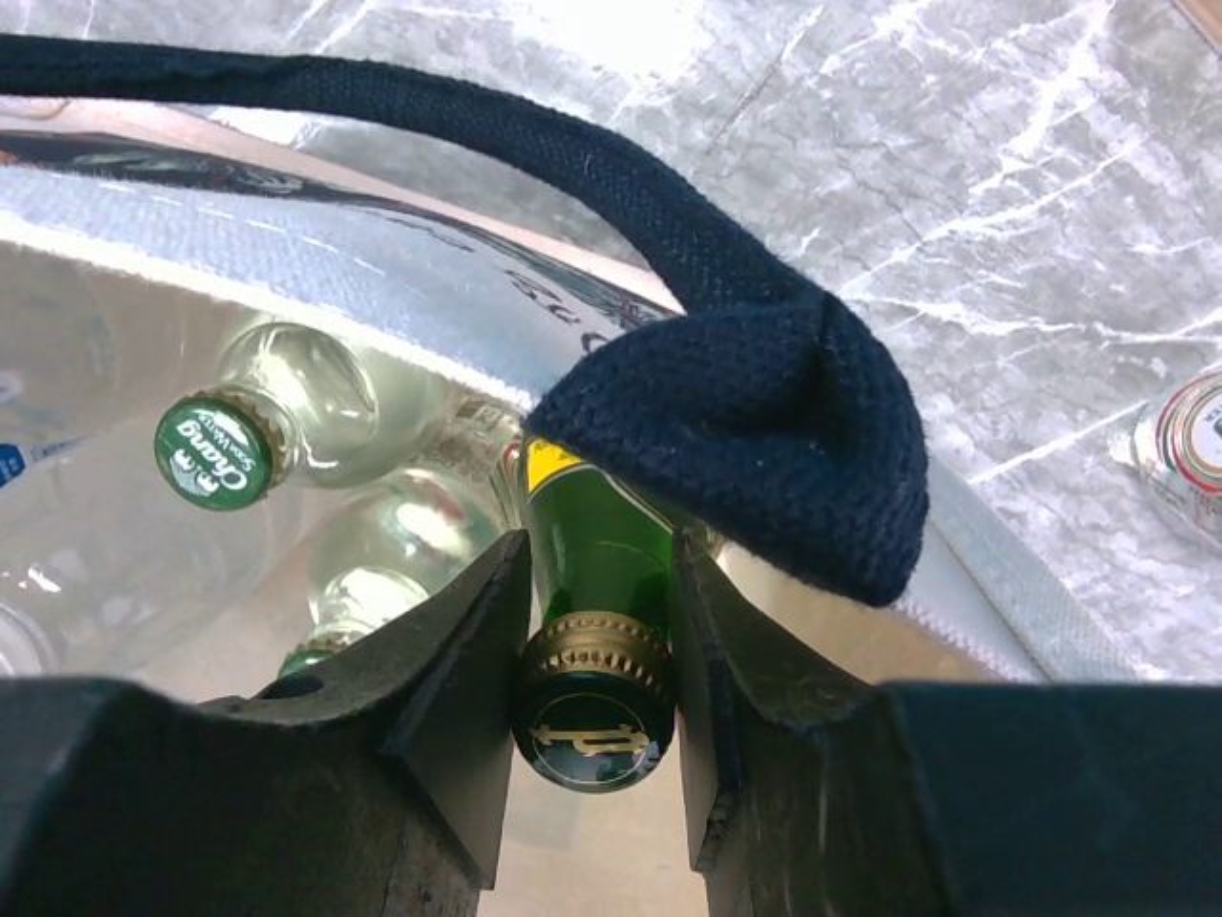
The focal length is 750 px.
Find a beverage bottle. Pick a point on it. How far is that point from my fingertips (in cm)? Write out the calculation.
Where the fingertips would meet: pixel (598, 547), depth ≈ 14.9 cm
Beverage bottle: pixel (117, 572), depth ≈ 19.0 cm
Forward = object depth - fingertip depth = 19.0 - 14.9 = 4.1 cm
Right of the fingertips ≈ -12.5 cm
Down from the fingertips ≈ 1.2 cm
Total distance = √(forward² + right² + down²) = √(4.1² + (-12.5)² + 1.2²) = 13.2 cm
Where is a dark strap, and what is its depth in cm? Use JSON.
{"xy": [760, 411], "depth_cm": 7.2}
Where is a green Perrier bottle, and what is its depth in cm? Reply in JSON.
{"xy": [596, 679], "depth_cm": 11.6}
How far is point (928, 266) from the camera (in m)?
0.300
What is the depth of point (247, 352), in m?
0.193
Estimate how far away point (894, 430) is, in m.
0.070
